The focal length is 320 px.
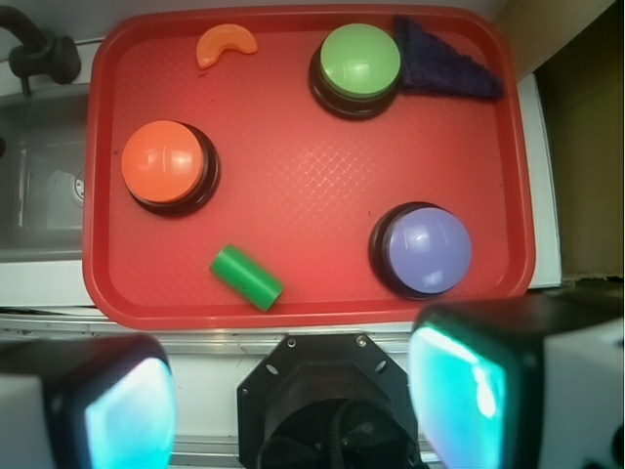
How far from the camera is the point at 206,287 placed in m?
0.291

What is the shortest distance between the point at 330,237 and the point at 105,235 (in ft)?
0.677

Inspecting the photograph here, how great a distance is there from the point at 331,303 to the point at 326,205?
0.089 meters

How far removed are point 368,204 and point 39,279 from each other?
1.057ft

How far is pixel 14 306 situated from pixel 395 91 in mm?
422

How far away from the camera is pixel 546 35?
10.00 inches

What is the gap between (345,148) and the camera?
0.302 meters

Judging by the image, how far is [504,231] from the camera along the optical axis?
0.299 m

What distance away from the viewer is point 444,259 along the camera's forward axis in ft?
0.854

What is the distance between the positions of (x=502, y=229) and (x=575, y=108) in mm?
135

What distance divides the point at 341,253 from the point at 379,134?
0.391ft

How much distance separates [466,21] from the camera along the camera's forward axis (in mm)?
300

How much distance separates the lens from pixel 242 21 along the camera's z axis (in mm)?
301

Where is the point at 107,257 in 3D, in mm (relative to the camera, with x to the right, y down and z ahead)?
(-174, 17, 290)

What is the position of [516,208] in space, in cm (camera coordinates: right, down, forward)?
(20.7, -2.9, 29.4)

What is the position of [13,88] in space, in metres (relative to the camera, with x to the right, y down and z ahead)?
(-0.302, -0.160, 0.307)

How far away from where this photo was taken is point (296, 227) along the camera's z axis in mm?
296

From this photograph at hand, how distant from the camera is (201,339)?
0.941ft
